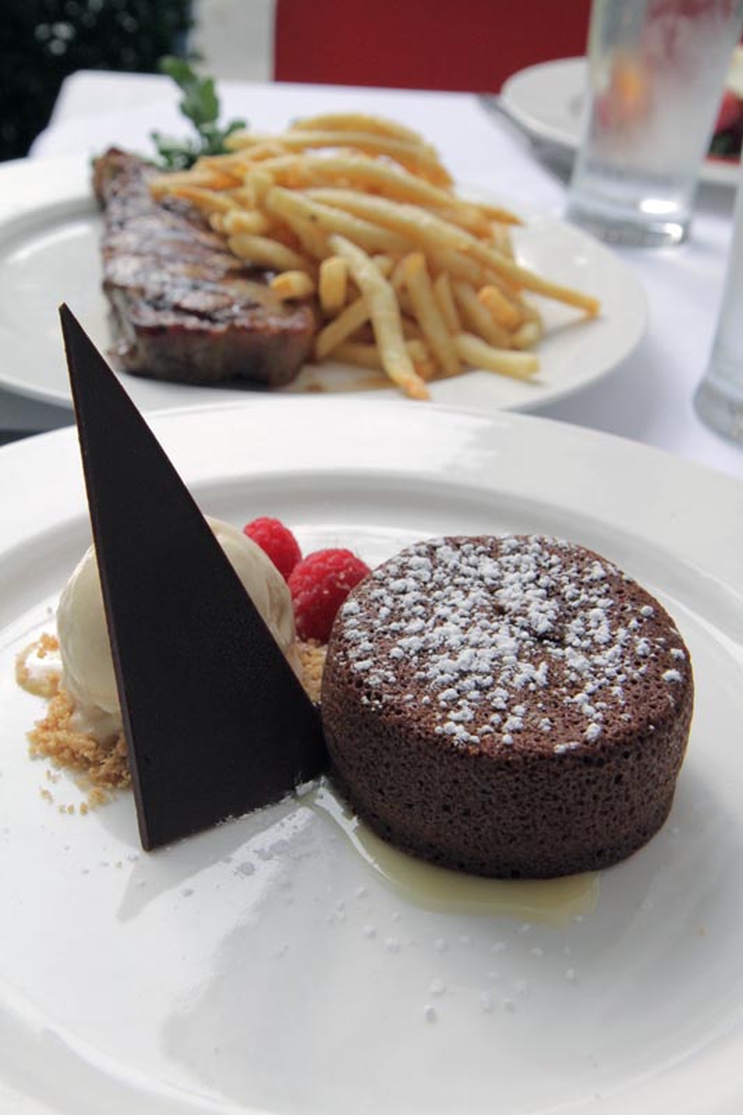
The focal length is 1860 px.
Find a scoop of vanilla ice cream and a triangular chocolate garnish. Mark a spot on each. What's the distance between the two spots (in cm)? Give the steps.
Scoop of vanilla ice cream: pixel (96, 644), depth ≈ 44.6 cm
Triangular chocolate garnish: pixel (181, 632), depth ≈ 43.0 cm
Difference across the image ≈ 2.2 cm
Depth difference = 44.6 - 43.0 = 1.6 cm
Straight-line distance = √(difference across the image² + depth difference²) = √(2.2² + 1.6²) = 2.7 cm
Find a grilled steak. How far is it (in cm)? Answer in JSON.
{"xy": [188, 290], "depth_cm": 61.1}
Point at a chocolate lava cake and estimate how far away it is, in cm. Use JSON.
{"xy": [506, 705], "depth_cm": 42.2}
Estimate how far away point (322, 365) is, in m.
0.62
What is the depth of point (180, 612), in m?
0.43
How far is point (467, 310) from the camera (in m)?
0.62
